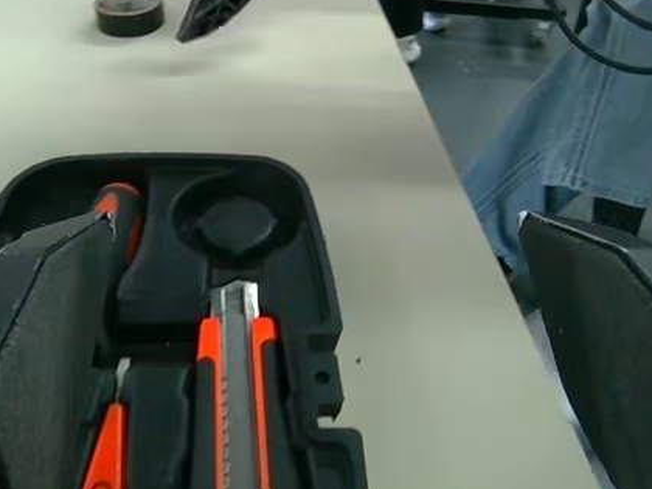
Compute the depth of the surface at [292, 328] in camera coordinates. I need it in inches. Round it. 9
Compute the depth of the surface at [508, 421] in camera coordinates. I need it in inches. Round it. 9
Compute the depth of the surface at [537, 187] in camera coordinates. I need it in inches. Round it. 39
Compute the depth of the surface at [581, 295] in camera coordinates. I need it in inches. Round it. 4
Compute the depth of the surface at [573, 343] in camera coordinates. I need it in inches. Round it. 4
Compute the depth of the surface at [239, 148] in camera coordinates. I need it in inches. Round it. 13
